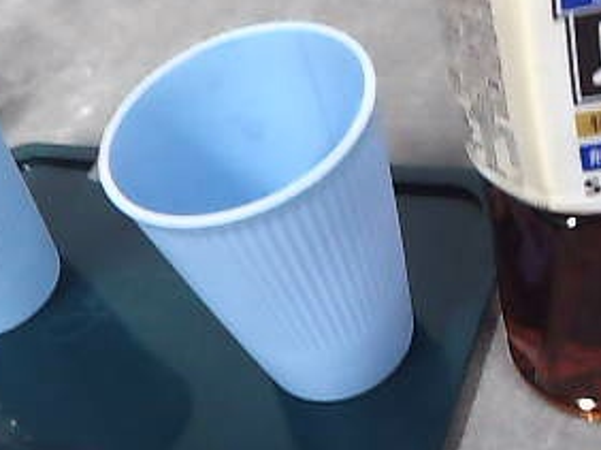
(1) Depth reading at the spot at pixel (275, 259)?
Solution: 260 mm
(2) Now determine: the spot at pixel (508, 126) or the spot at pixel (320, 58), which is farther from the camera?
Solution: the spot at pixel (320, 58)
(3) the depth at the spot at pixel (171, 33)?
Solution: 510 mm
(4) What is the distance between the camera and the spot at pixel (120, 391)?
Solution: 354 mm
